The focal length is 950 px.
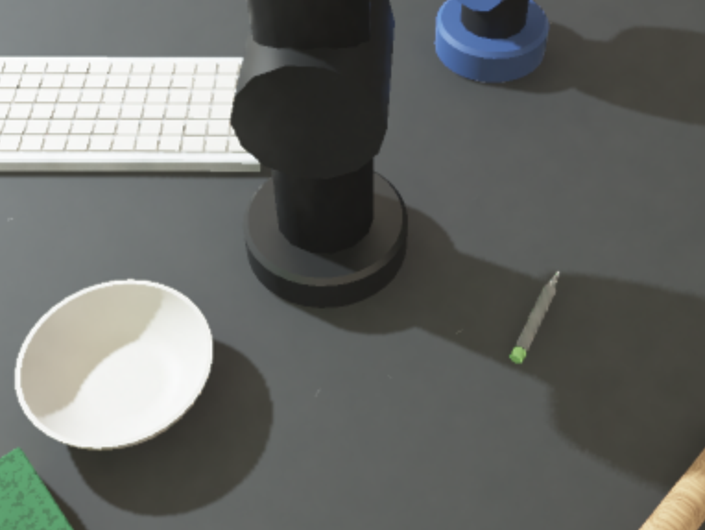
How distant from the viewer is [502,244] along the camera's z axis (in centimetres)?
73.1

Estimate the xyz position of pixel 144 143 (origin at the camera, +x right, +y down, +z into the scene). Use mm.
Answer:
(-171, -100, 781)

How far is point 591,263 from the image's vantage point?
28.31 inches

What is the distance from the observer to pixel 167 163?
0.775 m

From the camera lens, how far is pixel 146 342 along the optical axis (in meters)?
0.678

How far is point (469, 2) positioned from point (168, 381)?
1.306 feet

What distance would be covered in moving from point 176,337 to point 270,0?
261mm

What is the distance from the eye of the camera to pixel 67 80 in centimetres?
83.0

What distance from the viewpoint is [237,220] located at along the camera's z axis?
2.463 feet

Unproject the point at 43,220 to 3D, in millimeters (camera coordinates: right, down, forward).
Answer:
(-244, -35, 754)

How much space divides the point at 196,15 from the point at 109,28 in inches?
3.25

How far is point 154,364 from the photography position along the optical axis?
2.188ft

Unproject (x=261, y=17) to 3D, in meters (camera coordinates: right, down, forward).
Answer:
(-0.052, -0.140, 0.533)

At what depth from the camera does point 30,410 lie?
612 millimetres

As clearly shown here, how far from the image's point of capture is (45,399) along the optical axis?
638 mm
